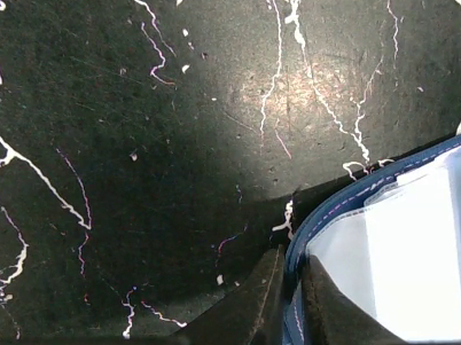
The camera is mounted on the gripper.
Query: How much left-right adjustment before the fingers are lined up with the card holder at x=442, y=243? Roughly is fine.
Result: It comes to 0.06 m to the right.
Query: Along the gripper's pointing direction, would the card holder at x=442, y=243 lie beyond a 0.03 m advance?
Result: nope
